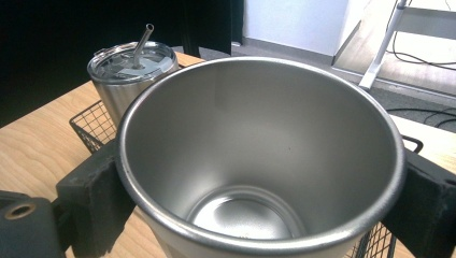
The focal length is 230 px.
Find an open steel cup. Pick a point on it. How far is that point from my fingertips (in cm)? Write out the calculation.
Where the fingertips would meet: at (246, 142), depth: about 11.2 cm
Open steel cup: at (258, 161), depth: about 13.2 cm
Forward = object depth - fingertip depth = 13.2 - 11.2 = 2.0 cm
Right of the fingertips: about 0.9 cm
Down from the fingertips: about 1.2 cm
Distance = sqrt(forward^2 + right^2 + down^2) = sqrt(2.0^2 + 0.9^2 + 1.2^2) = 2.5 cm
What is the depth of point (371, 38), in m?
2.056
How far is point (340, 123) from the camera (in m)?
0.093
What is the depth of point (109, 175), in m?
0.065
